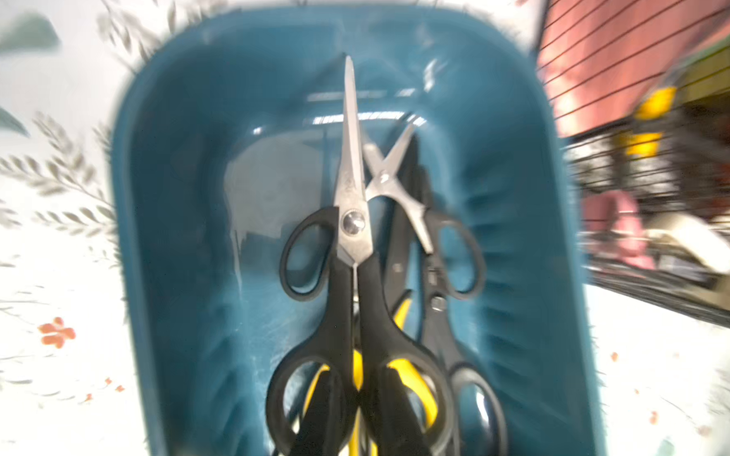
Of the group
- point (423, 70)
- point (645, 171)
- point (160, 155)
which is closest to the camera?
point (160, 155)

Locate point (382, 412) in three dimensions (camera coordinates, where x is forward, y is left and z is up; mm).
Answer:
(70, -4, -43)

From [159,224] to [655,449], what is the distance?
13.33 inches

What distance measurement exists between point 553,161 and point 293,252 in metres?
0.128

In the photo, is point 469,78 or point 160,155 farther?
point 469,78

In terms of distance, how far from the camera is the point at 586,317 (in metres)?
0.120

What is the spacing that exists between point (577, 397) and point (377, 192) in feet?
0.414

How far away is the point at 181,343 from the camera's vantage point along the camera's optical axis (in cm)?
9.6

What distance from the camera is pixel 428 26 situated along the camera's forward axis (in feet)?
0.365

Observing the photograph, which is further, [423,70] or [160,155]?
[423,70]

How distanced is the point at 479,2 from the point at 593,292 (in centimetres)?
20.1

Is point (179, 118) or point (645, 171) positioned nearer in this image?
point (179, 118)

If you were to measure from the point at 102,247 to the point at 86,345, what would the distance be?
0.045 metres

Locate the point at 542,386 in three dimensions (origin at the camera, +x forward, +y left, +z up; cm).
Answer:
(14.2, -8.8, -7.4)

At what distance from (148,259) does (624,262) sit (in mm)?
234

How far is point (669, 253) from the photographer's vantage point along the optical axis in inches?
7.37

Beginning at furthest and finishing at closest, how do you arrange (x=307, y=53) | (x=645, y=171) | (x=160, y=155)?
(x=645, y=171) > (x=307, y=53) > (x=160, y=155)

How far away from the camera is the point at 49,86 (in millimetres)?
128

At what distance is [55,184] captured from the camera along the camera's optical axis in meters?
0.128

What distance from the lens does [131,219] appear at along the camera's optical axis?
79mm

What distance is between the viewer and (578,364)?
0.123 m

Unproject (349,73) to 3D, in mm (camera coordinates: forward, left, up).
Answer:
(109, 6, 57)

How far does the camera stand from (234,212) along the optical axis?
145 mm
